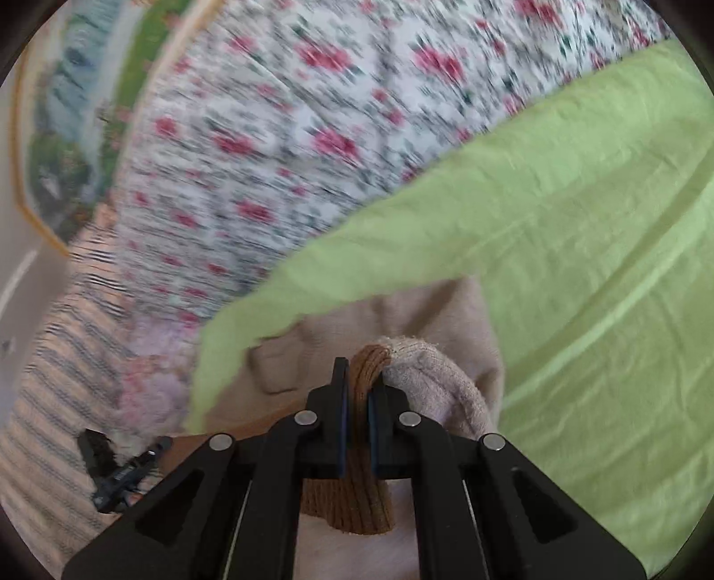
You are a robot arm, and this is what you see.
(1) Can you tell me whether the surface at (179, 471) or the surface at (554, 369) is closer to the camera?
Solution: the surface at (179, 471)
(2) Could you estimate how far the surface at (139, 376) is from the camera?
Solution: 50.3 centimeters
(3) Estimate the real-world distance between the surface at (554, 369) and the surface at (273, 155).
Solution: 31.5 centimeters
(4) How far is the surface at (364, 266) from me, looking through this camera?
Solution: 27.1 centimeters
